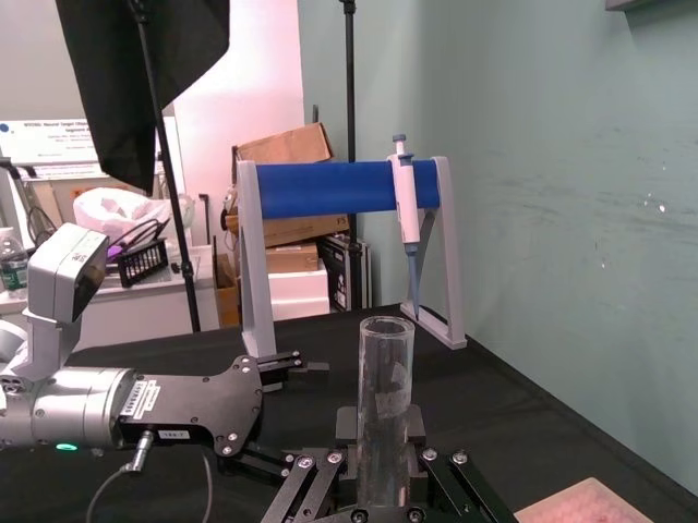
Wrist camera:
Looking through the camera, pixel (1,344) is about 0.311m away.
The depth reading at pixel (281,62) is 2.490m.
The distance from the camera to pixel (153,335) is 1.168m.
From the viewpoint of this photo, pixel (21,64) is 2.220m away.
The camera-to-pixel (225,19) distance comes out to 1.087m.
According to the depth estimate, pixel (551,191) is 0.842m from the camera.
